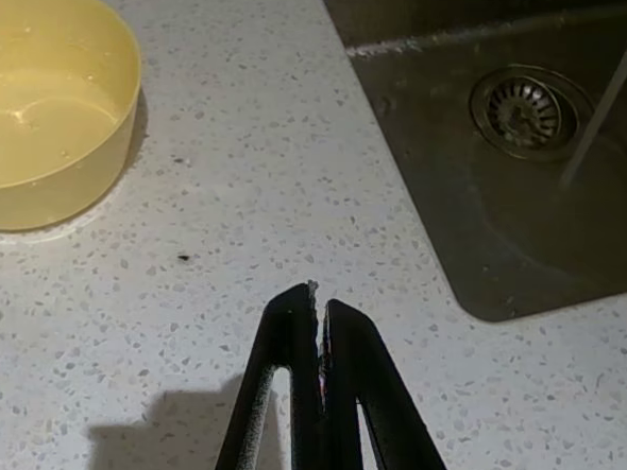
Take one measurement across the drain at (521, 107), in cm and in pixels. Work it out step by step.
Physical span: about 10.1 cm
Edges: (475, 84), (575, 134)
Apparent span = sqrt((575 - 475)^2 + (134 - 84)^2) = 112 px
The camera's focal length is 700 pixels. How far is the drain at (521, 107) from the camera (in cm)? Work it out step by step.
Depth = focal length * physical span / apparent span = 700 * 10.1 / 112 = 63.1 cm
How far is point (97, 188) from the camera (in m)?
0.32
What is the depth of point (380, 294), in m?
0.31
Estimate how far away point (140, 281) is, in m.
0.32
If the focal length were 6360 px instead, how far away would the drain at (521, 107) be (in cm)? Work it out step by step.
Depth = focal length * physical span / apparent span = 6360 * 10.1 / 112 = 573.5 cm
